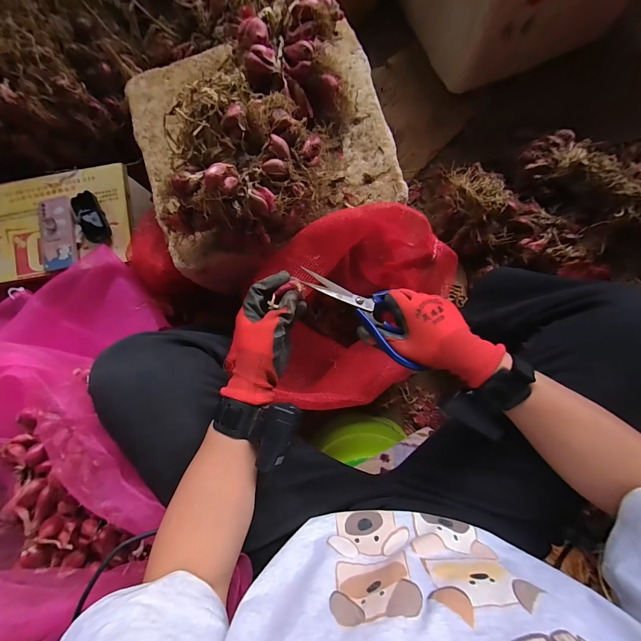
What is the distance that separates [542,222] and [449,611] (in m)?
0.858

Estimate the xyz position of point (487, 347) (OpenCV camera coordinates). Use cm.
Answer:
(18.9, 3.1, 33.2)

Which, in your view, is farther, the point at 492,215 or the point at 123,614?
the point at 492,215

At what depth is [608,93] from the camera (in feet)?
3.415

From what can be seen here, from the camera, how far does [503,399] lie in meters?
0.317

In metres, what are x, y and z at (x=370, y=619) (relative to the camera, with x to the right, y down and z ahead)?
(0.034, 0.202, 0.198)

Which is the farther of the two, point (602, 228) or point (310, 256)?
point (602, 228)

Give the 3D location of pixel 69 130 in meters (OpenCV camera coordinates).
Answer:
(-0.605, -0.458, 0.706)

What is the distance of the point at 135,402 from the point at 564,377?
0.501 metres

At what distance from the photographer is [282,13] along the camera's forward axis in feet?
1.506

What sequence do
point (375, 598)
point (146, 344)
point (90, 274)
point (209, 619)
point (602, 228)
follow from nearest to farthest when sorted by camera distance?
point (375, 598) → point (209, 619) → point (146, 344) → point (90, 274) → point (602, 228)

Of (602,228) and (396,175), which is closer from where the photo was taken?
(396,175)

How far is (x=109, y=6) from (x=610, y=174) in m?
1.321

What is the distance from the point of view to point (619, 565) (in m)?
0.237

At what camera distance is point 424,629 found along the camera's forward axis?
0.616 ft

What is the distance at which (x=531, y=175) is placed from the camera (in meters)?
0.746

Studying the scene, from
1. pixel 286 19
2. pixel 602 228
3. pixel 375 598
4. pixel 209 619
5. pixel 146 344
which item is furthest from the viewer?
pixel 602 228

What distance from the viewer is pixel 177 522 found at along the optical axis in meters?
0.285

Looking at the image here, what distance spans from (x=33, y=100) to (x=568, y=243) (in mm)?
1296

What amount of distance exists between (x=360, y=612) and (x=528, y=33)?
3.872ft

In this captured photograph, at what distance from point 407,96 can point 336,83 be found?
513 mm

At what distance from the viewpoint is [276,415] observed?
31.2cm

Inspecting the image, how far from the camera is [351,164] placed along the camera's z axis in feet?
1.734
